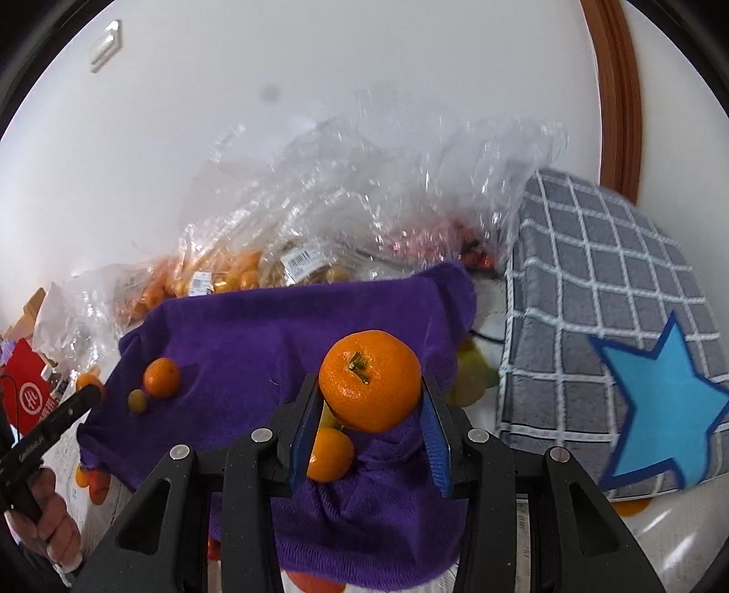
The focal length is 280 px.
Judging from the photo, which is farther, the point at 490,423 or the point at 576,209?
the point at 576,209

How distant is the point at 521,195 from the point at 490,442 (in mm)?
205

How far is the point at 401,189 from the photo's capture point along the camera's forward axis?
24.9cm

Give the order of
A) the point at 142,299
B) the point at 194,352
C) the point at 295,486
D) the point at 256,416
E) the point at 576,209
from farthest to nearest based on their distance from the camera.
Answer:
1. the point at 142,299
2. the point at 194,352
3. the point at 576,209
4. the point at 256,416
5. the point at 295,486

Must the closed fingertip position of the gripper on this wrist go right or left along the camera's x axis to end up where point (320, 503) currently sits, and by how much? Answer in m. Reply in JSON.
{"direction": "left", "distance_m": 0.029}

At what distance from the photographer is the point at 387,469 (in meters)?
0.136

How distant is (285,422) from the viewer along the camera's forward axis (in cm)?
8.5

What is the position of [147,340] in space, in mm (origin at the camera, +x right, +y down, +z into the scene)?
(-261, 35, 252)

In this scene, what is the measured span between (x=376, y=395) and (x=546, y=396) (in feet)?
0.372

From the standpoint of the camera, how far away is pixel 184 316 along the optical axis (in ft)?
0.916

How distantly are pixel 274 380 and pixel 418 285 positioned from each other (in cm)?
13.8

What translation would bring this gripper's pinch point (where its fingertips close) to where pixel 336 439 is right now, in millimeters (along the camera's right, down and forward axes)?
(-19, 35, 13)

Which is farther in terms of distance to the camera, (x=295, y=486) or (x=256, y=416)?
(x=256, y=416)

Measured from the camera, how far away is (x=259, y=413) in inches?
7.48

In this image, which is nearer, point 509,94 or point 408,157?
point 408,157

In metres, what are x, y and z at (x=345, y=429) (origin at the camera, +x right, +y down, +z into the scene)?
(-0.016, 0.077, 0.169)

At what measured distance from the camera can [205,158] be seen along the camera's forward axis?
0.324m

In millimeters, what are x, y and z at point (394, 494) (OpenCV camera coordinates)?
(14, 101, 130)

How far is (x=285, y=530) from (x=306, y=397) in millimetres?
85

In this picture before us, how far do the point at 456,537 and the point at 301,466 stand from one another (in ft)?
0.266

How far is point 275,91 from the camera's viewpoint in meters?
0.274

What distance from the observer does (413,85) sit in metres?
0.275

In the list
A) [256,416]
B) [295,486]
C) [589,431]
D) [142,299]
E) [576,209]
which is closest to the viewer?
[295,486]

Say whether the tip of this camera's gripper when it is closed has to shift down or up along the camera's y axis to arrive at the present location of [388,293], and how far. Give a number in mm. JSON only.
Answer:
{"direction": "up", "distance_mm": 50}

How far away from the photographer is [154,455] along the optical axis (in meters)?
0.165

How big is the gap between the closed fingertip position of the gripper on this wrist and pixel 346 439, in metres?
0.041

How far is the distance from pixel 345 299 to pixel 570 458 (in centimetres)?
20.3
